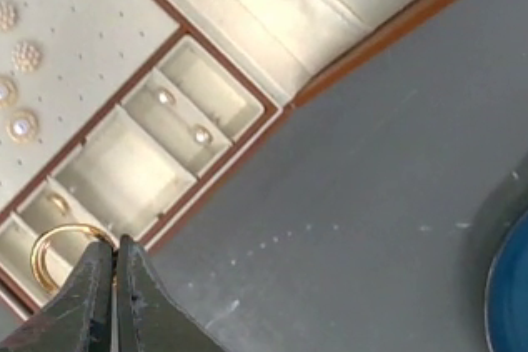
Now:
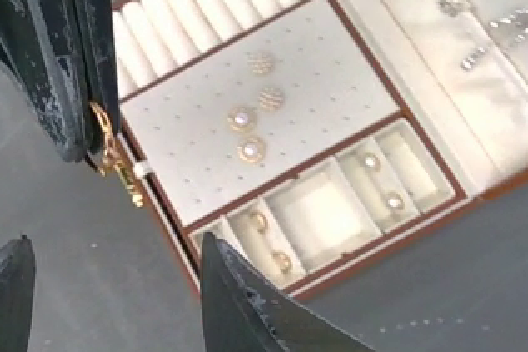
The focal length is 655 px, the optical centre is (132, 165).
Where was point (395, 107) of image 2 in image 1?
[174, 25]
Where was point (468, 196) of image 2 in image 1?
[279, 107]
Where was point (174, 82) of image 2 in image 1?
out of view
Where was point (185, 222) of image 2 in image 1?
out of view
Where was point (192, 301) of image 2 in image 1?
[24, 296]
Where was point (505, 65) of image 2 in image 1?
out of view
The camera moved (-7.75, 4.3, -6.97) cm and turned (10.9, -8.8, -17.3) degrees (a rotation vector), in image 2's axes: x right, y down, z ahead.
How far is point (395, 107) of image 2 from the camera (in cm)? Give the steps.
Same point in image 1: (174, 25)
Lens distortion: small
Without the rotation = (174, 25) rotated by (-10.9, 8.8, 17.3) degrees = (295, 182)
Shift in x = 295 - 395 = -100 px
Pixels from centre = 295 - 132 = 163 px
Depth = (focal length * move right - pixels from centre * move ahead) / shift = (655 * (-7.75) - 163 * (-6.97)) / (-100) = (-5076.25 - (-1136.11)) / (-100) = -3940.14 / (-100) = 39.4 cm
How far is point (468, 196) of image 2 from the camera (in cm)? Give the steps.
Same point in image 1: (279, 107)
Lens distortion: small
Without the rotation = (279, 107) rotated by (-10.9, 8.8, 17.3) degrees = (382, 295)
Shift in y = 295 - 196 = 99 px
Pixels from centre = 295 - 165 = 130 px
Depth = (focal length * move down - pixels from centre * move ahead) / shift = (655 * 4.3 - 130 * (-6.97)) / 99 = (2816.5 - (-906.1)) / 99 = 3722.6 / 99 = 37.6 cm
